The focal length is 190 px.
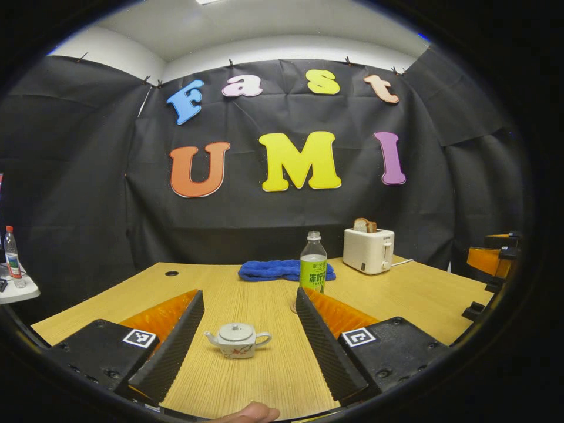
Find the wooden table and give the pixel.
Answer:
[237,293]

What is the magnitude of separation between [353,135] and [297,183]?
15.11 inches

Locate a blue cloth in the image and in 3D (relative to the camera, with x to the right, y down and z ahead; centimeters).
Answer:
(279,269), at (-0.2, 21.9, 59.6)

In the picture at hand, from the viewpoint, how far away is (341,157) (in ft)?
2.50

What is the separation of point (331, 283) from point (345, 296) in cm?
9.6

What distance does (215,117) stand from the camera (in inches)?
31.88

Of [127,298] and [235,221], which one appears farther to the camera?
[235,221]

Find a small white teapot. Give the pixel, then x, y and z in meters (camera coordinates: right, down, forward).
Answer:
[238, 341], at (-0.049, 0.205, 0.197)

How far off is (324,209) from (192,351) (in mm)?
689

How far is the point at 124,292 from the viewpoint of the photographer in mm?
353

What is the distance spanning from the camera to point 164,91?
0.79 metres

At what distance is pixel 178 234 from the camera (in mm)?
729

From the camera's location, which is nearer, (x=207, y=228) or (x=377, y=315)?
(x=377, y=315)

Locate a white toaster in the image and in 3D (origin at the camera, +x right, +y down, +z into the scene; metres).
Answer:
(368, 249), at (0.280, 0.134, 0.545)

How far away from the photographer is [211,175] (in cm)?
77.2

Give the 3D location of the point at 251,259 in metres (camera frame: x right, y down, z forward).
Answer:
(-0.121, 0.225, 0.745)

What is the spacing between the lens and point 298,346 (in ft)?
0.80

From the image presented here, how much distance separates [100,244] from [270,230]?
2.575ft

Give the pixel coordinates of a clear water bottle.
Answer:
(313,269)

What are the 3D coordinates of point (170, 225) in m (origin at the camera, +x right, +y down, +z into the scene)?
(-0.492, 0.069, 0.723)

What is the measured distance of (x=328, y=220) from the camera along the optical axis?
2.452 feet
